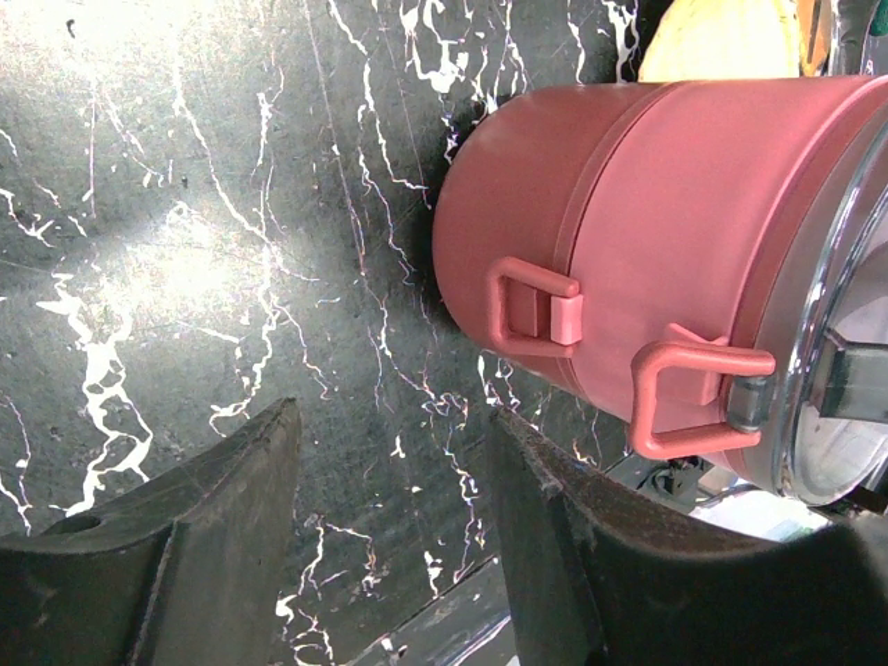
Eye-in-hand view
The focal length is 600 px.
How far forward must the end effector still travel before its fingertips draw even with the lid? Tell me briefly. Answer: Approximately 1.3 centimeters.
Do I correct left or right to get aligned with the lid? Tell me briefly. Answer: Right!
